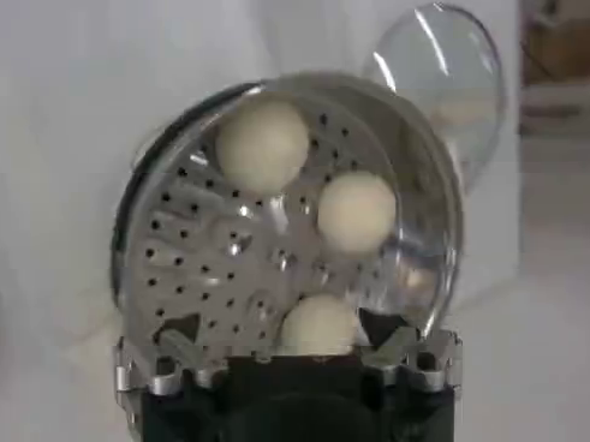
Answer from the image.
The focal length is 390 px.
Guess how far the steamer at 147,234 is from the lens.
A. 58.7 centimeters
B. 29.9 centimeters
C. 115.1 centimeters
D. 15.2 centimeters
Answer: B
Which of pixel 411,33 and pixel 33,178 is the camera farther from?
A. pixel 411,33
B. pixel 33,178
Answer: A
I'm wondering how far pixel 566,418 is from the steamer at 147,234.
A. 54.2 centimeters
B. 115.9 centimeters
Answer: A
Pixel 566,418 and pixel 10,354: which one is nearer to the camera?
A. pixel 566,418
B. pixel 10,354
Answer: B
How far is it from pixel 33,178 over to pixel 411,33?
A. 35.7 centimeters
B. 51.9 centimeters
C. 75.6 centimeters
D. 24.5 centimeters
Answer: B
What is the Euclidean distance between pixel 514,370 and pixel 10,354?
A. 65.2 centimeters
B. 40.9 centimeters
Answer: A
